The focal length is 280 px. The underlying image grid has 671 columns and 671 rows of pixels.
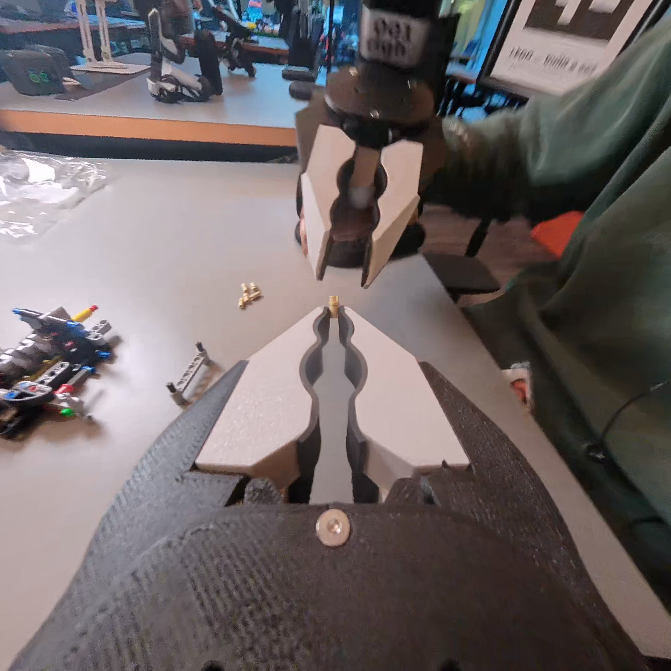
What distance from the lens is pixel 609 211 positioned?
22.9cm

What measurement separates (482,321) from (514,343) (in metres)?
0.05

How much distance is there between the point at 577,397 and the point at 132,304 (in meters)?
0.41

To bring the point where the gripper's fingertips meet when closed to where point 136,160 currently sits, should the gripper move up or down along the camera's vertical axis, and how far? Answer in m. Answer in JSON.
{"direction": "up", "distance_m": 0.320}

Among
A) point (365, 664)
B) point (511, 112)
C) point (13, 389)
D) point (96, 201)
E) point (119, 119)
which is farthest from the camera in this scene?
point (119, 119)

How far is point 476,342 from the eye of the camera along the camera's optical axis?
0.29m

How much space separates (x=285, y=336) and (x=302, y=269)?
25.6 cm

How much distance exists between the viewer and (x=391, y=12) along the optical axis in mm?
160

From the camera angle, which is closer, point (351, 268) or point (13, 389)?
point (13, 389)

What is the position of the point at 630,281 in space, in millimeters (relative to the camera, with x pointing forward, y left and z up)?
(205, -215, 39)

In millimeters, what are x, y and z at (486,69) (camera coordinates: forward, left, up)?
(585, -315, 553)

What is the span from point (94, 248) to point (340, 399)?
1.168ft

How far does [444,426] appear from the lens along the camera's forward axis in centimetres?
7.4

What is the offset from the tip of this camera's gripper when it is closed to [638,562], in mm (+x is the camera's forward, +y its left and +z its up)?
(30, -197, -162)

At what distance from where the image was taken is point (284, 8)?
261.4cm

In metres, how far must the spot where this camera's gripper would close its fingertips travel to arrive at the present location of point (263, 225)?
0.32

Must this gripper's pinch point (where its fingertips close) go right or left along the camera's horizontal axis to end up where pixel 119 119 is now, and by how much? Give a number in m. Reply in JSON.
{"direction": "left", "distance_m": 0.387}

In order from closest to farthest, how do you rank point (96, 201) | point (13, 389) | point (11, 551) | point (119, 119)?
point (11, 551) < point (13, 389) < point (96, 201) < point (119, 119)

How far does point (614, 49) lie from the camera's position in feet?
1.49

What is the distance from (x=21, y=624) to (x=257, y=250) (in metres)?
0.35

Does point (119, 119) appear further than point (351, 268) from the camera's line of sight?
Yes

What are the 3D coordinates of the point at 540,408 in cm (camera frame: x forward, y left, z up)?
(24.5, -17.9, -6.3)

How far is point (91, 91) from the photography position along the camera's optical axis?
0.62m

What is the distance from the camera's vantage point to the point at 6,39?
6.342 feet

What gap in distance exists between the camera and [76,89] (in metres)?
0.62

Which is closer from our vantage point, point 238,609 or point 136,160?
point 238,609

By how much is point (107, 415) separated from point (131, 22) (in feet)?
18.15
